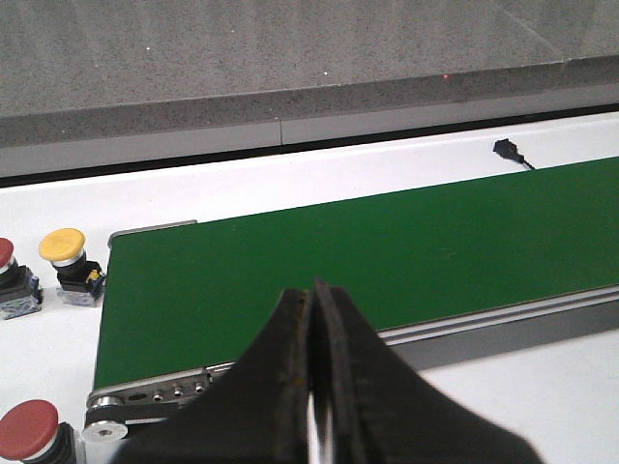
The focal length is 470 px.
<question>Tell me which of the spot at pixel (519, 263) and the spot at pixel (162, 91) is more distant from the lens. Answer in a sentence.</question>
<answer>Of the spot at pixel (519, 263) and the spot at pixel (162, 91), the one with the larger depth is the spot at pixel (162, 91).</answer>
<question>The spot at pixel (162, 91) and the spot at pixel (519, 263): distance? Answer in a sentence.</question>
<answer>The estimated distance from the spot at pixel (519, 263) to the spot at pixel (162, 91) is 436 mm.</answer>
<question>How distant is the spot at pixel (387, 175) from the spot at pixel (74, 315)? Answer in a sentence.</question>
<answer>From the spot at pixel (74, 315) to the spot at pixel (387, 175) it is 380 mm.</answer>
